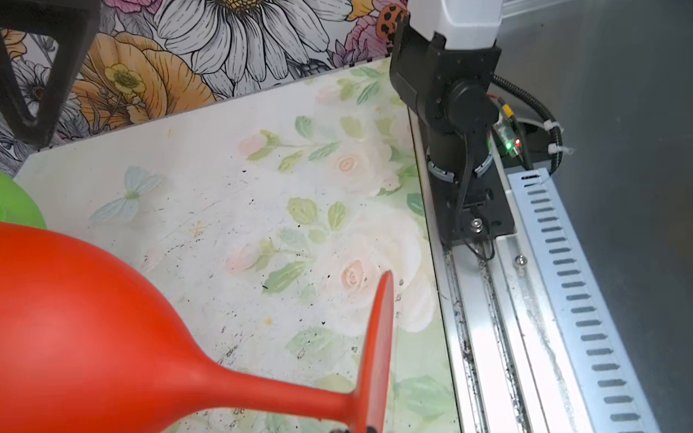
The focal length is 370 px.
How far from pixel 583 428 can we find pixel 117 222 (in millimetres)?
578

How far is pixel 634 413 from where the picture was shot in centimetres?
25.1

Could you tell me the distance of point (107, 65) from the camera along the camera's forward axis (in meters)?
0.681

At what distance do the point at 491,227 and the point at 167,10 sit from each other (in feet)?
1.922

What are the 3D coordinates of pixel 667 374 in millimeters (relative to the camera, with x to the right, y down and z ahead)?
(232, 107, 258)

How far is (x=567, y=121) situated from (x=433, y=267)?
0.730 feet

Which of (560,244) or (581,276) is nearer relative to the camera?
(581,276)

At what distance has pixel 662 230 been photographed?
0.319 metres

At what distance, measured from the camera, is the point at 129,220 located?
52.6 cm

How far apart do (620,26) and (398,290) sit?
436 mm

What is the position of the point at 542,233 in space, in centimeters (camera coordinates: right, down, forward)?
(18.5, 1.6, 34.9)

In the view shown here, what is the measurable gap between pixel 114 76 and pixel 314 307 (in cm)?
59.8

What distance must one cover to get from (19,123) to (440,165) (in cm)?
33.8

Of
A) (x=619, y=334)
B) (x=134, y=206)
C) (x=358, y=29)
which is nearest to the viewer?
(x=619, y=334)

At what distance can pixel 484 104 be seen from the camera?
12.70 inches

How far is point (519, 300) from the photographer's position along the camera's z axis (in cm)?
31.7

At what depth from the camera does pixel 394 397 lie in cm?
29.7

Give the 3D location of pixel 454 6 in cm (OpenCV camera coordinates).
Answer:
(7.6, -13.5, 26.7)

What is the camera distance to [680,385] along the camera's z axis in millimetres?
253

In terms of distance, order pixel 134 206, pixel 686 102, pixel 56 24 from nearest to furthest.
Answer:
pixel 56 24 < pixel 686 102 < pixel 134 206

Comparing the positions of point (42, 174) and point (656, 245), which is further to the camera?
point (42, 174)

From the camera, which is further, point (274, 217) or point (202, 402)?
point (274, 217)

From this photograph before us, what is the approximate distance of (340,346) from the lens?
0.337 meters
